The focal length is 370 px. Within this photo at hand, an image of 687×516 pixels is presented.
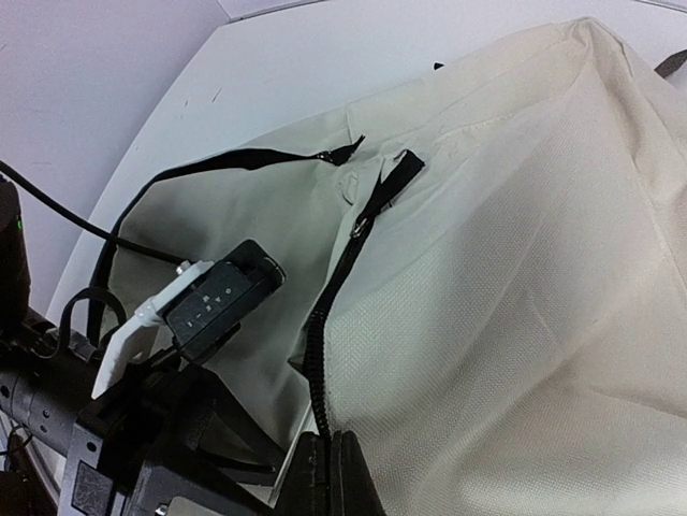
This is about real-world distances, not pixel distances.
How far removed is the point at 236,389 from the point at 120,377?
0.097 m

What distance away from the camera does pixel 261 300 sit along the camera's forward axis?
0.138 m

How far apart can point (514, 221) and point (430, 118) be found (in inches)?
4.45

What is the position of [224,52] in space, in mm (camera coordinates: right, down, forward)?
(-168, -313, 486)

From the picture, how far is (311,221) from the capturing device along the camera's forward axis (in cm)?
25.3

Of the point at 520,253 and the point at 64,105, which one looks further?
the point at 64,105

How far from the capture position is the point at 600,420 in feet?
0.446

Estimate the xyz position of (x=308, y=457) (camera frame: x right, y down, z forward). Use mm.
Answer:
(-6, 46, 78)

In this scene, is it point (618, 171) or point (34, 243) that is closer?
point (618, 171)

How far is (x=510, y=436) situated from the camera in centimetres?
14.5

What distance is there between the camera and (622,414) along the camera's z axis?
0.133 m

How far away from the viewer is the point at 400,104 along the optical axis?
0.268 meters

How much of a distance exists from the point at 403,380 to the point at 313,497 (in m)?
0.098

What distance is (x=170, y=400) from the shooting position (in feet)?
0.442

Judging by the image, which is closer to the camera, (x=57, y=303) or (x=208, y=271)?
(x=208, y=271)

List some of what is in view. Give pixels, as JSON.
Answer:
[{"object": "zipper", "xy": [320, 319]}]

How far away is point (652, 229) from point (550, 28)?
20.0cm

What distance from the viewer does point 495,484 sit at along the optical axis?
13.4 cm
